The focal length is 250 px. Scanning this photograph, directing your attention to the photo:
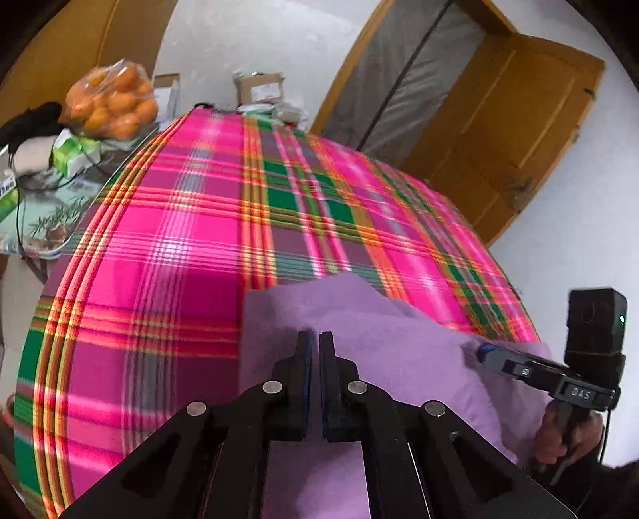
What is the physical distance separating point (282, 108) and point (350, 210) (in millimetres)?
913

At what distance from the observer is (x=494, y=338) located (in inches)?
10.83

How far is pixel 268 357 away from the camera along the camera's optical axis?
0.438ft

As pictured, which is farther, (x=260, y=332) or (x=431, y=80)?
(x=431, y=80)

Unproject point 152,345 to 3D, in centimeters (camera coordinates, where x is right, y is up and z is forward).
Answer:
(-9.8, -4.3, 11.8)

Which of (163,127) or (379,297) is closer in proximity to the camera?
(379,297)

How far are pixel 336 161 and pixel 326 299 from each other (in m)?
0.35

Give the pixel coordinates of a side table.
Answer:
(51, 208)

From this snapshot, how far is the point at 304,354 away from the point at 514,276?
1.31 meters

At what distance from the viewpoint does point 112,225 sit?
0.494ft

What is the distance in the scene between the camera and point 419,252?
1.073ft

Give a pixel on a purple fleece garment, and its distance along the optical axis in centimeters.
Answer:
(391, 343), 16.6 centimeters

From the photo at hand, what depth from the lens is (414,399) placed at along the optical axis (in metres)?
0.15

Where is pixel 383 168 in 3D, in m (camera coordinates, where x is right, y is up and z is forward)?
(0.161, 0.261, 0.553)

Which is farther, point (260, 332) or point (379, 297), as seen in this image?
point (379, 297)

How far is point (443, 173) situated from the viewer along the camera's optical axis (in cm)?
130.7

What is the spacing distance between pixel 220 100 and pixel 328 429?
1.40m

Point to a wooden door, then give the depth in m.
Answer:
[500, 131], 0.877 m

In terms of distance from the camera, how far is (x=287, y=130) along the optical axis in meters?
0.46

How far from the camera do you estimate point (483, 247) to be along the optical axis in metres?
0.53
